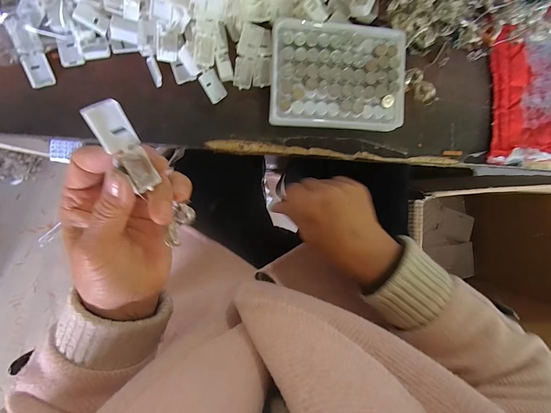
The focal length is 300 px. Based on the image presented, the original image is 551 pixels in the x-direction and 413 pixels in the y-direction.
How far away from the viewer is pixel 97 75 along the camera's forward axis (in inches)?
11.55

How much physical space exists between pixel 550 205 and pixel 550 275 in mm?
183

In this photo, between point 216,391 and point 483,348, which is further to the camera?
point 483,348

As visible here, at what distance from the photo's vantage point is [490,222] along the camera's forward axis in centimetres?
96.2

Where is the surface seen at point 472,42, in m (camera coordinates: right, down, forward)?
(0.208, -0.173, 0.321)

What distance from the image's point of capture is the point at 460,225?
100.2 cm

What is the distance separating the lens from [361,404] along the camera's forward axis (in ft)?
0.523

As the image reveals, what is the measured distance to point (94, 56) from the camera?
0.286 m

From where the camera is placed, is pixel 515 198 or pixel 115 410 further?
pixel 515 198

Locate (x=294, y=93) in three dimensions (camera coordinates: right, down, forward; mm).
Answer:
(18, -108, 289)

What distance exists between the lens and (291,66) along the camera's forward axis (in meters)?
0.288

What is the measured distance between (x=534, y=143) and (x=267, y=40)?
0.318 m

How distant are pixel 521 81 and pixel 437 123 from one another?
0.106 meters

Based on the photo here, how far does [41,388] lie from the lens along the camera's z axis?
237 mm

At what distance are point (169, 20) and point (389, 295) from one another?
12.41 inches

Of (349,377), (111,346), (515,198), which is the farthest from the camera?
(515,198)

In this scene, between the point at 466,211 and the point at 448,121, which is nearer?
the point at 448,121

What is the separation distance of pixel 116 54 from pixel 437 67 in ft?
1.083

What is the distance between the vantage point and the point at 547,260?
0.796 meters

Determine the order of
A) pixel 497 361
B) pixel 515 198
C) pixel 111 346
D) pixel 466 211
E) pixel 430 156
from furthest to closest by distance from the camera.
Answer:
pixel 466 211, pixel 515 198, pixel 430 156, pixel 497 361, pixel 111 346

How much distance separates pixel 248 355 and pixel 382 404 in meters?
0.097

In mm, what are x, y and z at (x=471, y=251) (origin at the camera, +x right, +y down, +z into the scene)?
(649, 148, 1003)

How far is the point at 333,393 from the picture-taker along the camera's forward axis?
6.40 inches
